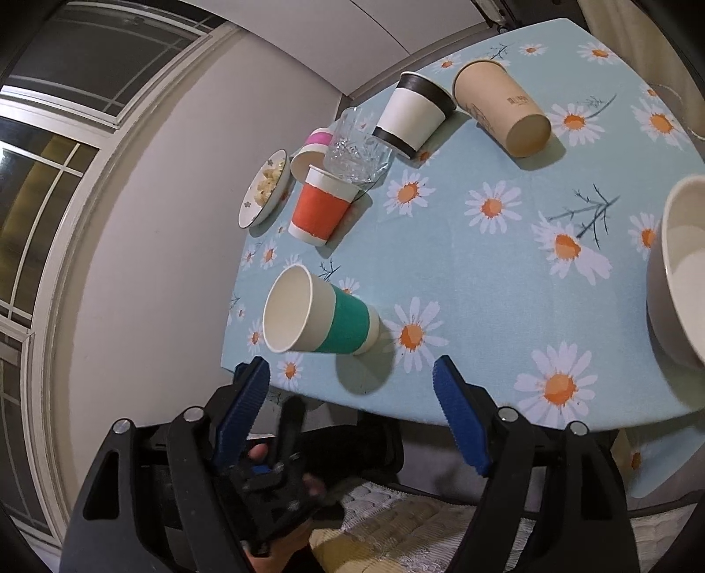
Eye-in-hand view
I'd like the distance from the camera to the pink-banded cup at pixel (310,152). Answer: 347 millimetres
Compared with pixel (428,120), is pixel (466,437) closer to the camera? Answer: yes
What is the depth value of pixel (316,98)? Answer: 1231 millimetres
